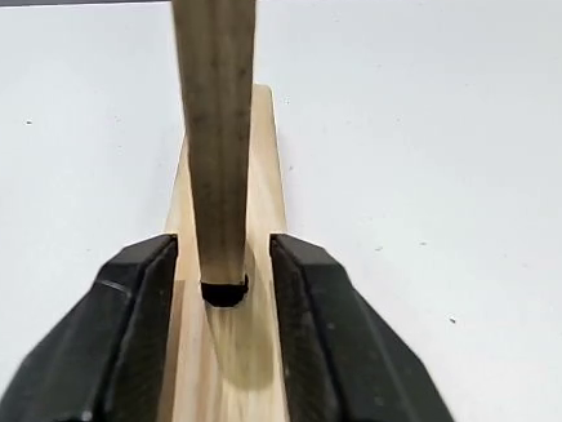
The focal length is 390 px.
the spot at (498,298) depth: 12.2 cm.
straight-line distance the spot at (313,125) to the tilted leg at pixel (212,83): 12.6 cm.
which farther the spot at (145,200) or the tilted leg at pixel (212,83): The spot at (145,200).
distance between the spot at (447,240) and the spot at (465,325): 3.3 cm.
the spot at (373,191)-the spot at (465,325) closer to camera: The spot at (465,325).
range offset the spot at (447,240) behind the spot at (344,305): 6.9 cm.
